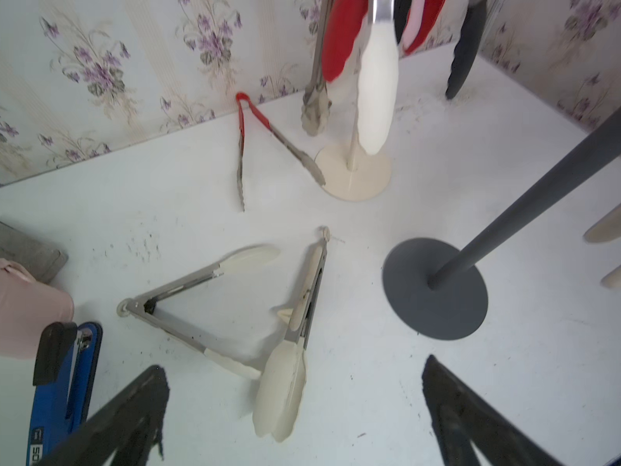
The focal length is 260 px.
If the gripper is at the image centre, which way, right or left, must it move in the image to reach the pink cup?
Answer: left
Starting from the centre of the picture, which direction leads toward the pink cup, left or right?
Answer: left
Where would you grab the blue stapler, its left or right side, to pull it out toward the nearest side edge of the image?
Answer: left
